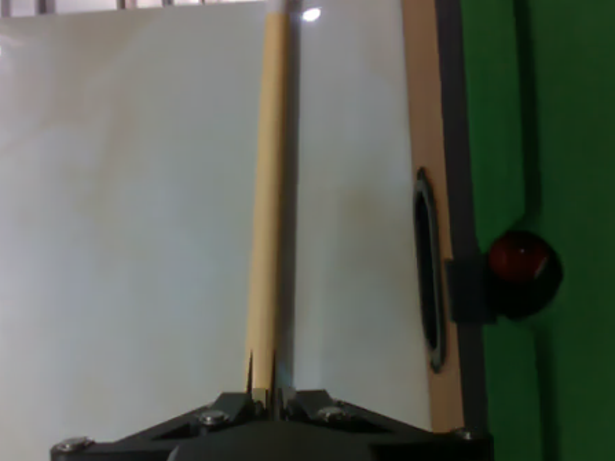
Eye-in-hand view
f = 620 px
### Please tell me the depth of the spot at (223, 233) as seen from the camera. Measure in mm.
300

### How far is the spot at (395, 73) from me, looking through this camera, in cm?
29.6

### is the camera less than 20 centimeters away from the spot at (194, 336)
Nope.

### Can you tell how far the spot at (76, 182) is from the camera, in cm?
29.8

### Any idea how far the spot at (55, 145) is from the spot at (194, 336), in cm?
11.5

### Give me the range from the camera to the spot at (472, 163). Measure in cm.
22.6

